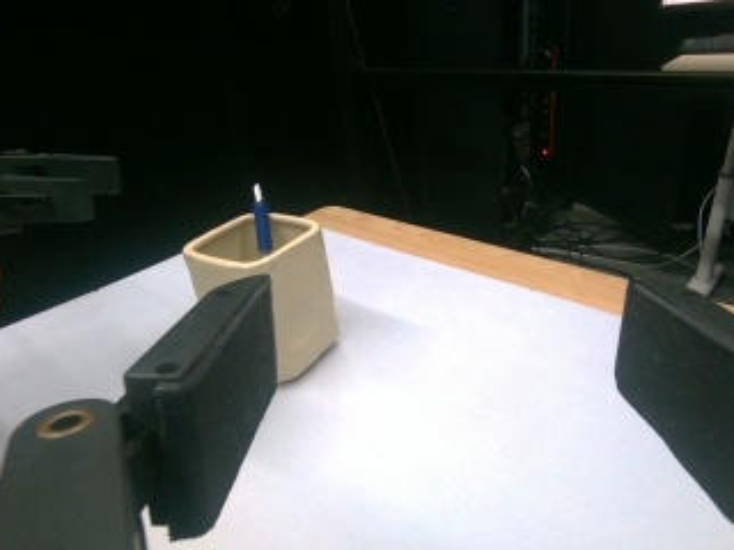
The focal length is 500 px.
> The cup at pixel <285, 299> is how far from the camera?
35.3 centimeters
> The point at <212, 88>: more than 200 centimeters from the lens or not?
No
> Can you tell me whether the point at <342, 101> or the point at <686, 69> is closer to the camera?
The point at <686, 69>
> Which lies at a shorter distance from the camera: the point at <370, 179> or the point at <551, 134>?
The point at <370, 179>
> What's the depth to the point at <209, 406>?
6.9 centimeters
> What's the depth of the point at <191, 450> in this frame?
6.6 centimeters
